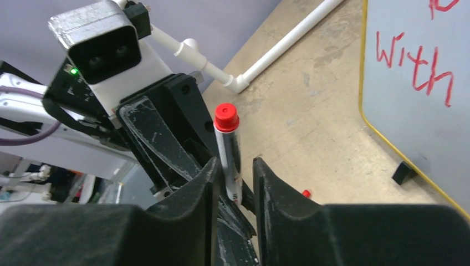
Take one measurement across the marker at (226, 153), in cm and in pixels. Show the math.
True span ≈ 1.0 cm
Edges: (219, 154), (240, 153)
Span in the image = √((240 − 219)² + (154 − 153)²) = 21 px
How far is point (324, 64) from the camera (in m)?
0.46
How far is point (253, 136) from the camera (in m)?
0.52
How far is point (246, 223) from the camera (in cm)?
16.5
